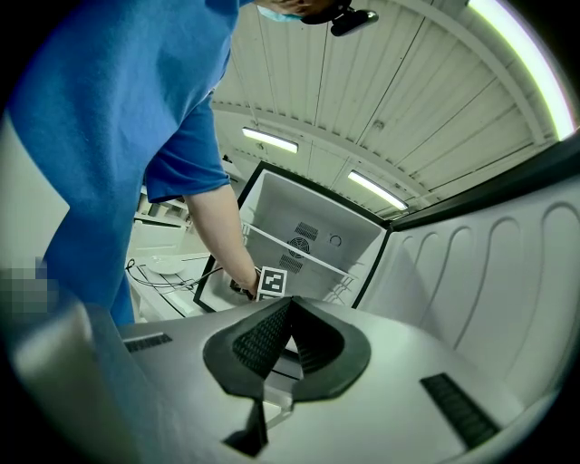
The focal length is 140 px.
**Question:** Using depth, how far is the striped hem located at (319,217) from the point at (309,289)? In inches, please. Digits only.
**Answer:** can't see any striped hem

**Question:** For this image, determine the depth of the fridge located at (308,230). In inches, please. Digits only.
**Answer:** 21.5

